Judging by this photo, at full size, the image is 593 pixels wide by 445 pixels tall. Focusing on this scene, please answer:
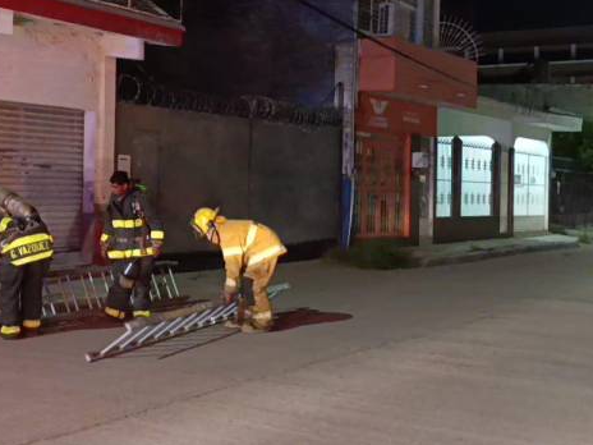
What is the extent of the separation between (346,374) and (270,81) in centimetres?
1437

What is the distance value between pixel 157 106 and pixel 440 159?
462 inches

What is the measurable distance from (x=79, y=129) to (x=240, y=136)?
13.2 feet

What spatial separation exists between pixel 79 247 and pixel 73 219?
459mm

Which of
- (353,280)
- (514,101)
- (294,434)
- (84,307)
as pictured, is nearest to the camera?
(294,434)

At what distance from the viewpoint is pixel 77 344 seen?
900 centimetres

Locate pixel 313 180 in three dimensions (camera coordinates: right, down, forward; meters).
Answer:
(0.37, -0.90, 19.12)

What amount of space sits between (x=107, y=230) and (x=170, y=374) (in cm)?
297

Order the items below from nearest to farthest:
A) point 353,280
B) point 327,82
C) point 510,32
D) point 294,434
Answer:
point 294,434, point 353,280, point 327,82, point 510,32

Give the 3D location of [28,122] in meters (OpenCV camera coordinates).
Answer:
(-3.94, -1.48, 12.66)

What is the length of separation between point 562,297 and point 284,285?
443 centimetres

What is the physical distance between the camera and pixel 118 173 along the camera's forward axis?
1027 cm

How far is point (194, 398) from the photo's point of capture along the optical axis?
6.80 m

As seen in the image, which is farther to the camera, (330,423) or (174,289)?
(174,289)

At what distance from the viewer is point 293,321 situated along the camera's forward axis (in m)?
11.0

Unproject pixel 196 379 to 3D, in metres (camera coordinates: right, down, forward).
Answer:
(-0.86, 1.34, 7.50)

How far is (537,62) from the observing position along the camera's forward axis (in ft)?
177

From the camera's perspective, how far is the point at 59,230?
13.3 m

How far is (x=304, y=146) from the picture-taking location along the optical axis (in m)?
18.8

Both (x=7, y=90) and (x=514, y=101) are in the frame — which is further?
(x=514, y=101)

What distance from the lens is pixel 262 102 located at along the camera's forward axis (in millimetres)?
17550

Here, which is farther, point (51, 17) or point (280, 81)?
point (280, 81)

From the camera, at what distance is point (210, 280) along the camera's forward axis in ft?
48.2
